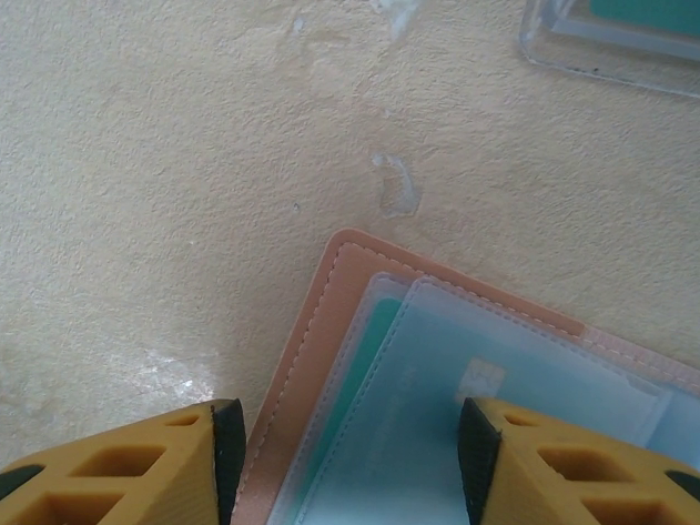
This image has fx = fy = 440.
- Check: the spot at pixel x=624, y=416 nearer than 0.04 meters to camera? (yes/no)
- no
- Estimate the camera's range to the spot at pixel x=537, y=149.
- 0.093 meters
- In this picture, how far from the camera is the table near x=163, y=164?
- 0.100 meters
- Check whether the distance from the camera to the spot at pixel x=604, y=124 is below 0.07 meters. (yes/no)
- no
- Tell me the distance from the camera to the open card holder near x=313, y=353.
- 0.101 meters
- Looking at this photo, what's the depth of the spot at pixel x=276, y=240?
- 0.100 meters
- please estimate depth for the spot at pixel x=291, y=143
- 0.097 meters
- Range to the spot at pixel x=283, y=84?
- 0.095 meters
